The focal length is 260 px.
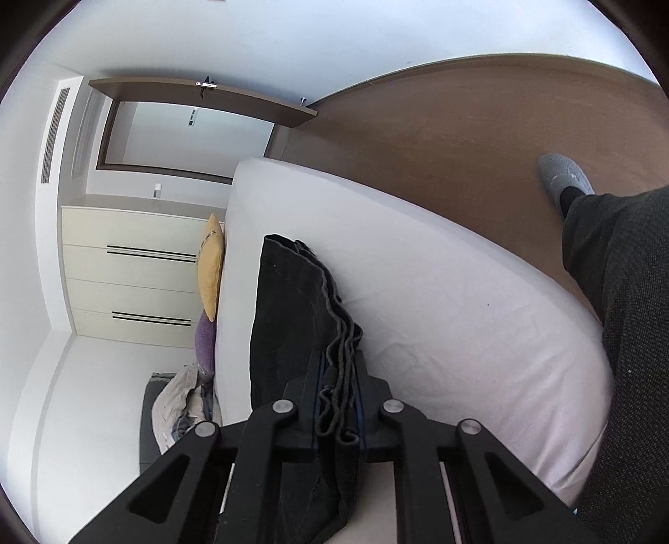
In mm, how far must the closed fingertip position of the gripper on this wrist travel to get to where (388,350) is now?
35

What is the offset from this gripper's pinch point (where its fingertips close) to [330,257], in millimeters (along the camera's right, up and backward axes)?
(-5, 66, -87)

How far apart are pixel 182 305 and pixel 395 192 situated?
2513 millimetres

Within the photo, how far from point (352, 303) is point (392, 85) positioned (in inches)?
56.44

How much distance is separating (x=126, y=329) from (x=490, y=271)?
11.229 ft

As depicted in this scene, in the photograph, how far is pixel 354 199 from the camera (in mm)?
198

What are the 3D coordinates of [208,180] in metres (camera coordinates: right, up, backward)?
(-1.527, 1.344, -2.622)

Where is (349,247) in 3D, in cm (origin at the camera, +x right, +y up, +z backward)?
(1.1, 3.5, -19.4)

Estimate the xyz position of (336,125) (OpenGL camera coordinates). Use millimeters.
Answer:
(12, 1192, -1563)

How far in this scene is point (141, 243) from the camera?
2.050 meters

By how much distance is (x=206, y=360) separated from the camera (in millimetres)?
1157

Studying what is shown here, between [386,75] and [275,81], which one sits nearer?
[386,75]

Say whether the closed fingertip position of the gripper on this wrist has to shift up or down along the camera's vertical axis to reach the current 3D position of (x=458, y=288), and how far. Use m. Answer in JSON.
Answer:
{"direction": "up", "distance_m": 0.038}

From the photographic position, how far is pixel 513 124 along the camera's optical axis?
516 mm

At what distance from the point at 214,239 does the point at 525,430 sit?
123.9 centimetres

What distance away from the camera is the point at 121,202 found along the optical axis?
1.994 meters

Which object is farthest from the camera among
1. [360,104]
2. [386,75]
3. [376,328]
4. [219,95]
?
[219,95]

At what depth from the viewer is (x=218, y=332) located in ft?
3.515

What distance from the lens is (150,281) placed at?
224.1 centimetres

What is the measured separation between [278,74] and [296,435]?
2.159 meters

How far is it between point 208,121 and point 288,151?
5.348ft

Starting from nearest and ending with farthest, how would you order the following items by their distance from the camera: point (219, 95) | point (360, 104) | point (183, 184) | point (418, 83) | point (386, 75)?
1. point (418, 83)
2. point (386, 75)
3. point (360, 104)
4. point (219, 95)
5. point (183, 184)

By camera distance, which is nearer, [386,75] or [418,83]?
[418,83]

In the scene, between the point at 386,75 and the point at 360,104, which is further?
the point at 360,104

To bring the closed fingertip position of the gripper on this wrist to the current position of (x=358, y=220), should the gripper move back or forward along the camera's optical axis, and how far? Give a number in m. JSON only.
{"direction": "forward", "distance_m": 0.059}

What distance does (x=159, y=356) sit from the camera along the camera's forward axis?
8.067 ft

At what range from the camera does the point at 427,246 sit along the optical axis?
0.433 ft
